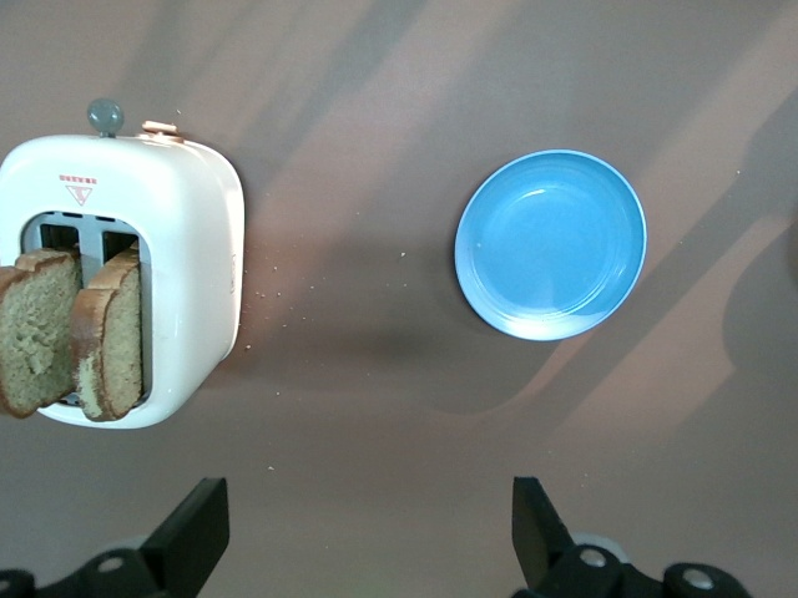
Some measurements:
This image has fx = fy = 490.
Question: How wide is the blue plate seen at (550, 243) from the gripper's point of view?
(a) 41.8 centimeters (b) 19.9 centimeters
Answer: (b)

